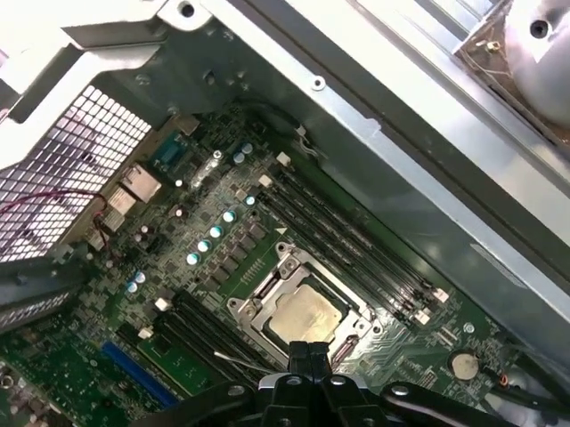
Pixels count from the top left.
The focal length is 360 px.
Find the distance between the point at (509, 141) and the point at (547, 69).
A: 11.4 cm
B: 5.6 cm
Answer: B
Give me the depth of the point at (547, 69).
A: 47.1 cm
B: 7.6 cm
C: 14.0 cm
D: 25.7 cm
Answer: D
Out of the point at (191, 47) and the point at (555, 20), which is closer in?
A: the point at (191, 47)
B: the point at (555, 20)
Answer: A
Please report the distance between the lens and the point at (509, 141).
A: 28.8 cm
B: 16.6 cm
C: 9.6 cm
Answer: A
